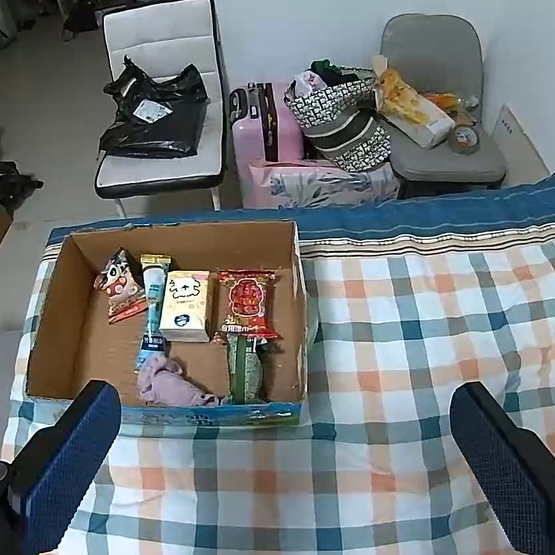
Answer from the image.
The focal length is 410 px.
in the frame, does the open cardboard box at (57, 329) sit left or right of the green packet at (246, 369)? left
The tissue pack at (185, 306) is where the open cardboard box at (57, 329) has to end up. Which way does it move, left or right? right
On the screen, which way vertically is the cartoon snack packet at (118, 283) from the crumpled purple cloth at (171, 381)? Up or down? up
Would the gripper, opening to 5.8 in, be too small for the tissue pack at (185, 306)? no
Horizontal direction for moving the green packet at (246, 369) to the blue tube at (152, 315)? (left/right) left
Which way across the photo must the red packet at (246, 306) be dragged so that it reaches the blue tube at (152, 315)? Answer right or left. left
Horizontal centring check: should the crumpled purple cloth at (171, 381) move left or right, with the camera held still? right
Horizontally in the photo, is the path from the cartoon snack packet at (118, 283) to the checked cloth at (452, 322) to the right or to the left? right
